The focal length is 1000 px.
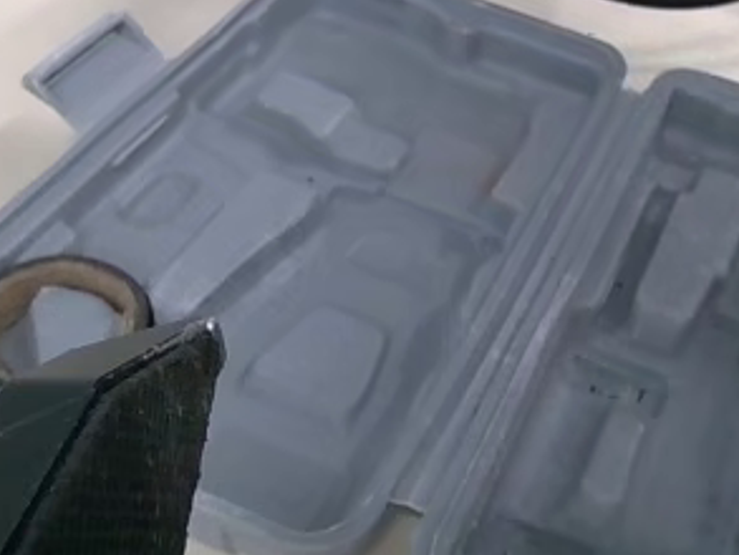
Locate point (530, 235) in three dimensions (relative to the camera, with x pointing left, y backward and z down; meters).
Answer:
(-0.042, -0.256, -0.011)

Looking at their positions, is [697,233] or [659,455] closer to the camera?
[659,455]

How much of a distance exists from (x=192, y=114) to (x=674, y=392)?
0.156 meters

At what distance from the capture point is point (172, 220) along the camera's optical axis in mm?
266

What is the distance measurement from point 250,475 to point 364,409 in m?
0.030

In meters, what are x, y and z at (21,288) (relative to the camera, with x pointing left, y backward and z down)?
(0.083, -0.246, 0.003)

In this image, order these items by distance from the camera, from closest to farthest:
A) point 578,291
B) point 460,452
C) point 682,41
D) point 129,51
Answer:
point 460,452 < point 578,291 < point 129,51 < point 682,41

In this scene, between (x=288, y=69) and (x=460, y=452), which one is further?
(x=288, y=69)

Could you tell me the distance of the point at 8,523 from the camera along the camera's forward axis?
0.064 m

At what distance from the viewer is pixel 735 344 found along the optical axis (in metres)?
0.246

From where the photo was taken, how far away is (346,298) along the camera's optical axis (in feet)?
0.824

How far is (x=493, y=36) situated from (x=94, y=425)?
265 millimetres

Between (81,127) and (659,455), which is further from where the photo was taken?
(81,127)

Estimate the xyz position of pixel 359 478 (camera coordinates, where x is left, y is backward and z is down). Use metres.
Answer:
(0.002, -0.216, 0.043)

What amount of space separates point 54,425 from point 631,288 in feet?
0.659

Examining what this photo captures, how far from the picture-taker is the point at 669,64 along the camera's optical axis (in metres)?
0.333

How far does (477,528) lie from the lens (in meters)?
0.205

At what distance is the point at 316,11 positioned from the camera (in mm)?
333

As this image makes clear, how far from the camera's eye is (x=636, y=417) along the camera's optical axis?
23.0 cm

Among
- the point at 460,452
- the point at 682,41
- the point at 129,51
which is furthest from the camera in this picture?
the point at 682,41

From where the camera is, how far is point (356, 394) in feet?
0.757

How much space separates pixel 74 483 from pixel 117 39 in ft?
0.779

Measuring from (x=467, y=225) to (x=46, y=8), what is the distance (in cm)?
16.5
